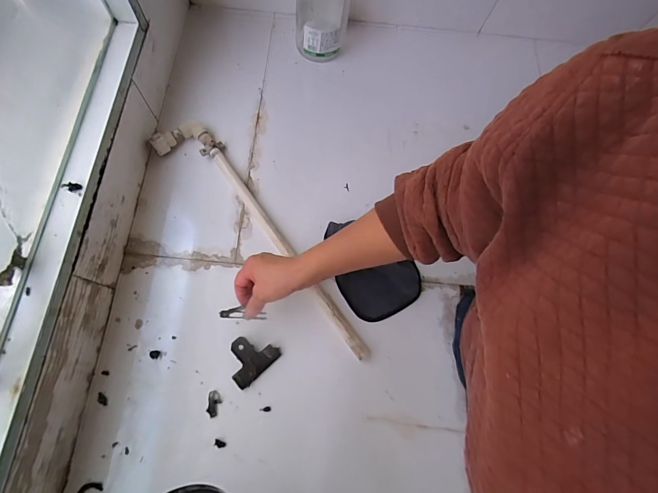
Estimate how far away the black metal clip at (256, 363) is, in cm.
56.4
